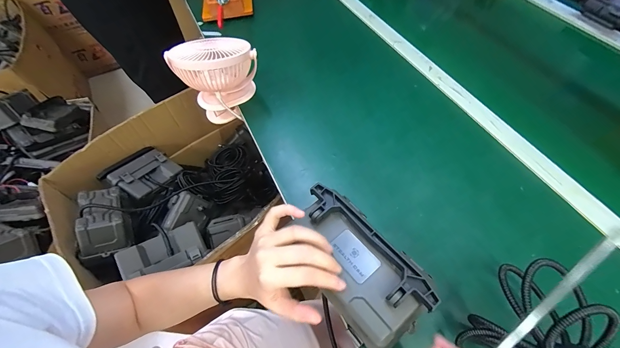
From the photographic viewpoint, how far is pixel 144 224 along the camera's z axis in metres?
0.69

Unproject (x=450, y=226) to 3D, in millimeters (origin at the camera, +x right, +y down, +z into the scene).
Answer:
(219, 82, 440)

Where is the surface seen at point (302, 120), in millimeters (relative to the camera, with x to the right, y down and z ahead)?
(-16, -108, 572)

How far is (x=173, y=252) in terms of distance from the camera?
58.8 cm

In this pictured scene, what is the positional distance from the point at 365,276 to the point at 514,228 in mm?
284

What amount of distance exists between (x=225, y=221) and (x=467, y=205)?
52.7 cm

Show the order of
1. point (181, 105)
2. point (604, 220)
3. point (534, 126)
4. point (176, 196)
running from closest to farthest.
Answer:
1. point (604, 220)
2. point (176, 196)
3. point (181, 105)
4. point (534, 126)

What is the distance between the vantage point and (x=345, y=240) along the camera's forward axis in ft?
1.07

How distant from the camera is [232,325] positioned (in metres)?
0.54

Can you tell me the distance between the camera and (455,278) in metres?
0.40

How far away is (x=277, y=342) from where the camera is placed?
0.52 m

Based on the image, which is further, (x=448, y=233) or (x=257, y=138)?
(x=257, y=138)

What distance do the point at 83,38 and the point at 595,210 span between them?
231.3 cm

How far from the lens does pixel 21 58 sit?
127.2 centimetres

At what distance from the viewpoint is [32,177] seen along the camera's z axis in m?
0.83

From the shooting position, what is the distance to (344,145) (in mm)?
535

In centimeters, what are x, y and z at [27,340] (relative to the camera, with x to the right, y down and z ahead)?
(-20.7, 12.2, 20.7)

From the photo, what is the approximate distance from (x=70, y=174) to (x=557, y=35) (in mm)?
1349

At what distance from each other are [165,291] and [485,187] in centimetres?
51.3

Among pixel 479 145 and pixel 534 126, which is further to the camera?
pixel 534 126

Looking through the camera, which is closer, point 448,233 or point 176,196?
point 448,233

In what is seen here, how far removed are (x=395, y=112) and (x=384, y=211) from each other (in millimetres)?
226

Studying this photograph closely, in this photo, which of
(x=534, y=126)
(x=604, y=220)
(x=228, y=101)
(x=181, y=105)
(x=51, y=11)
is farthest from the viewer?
(x=51, y=11)
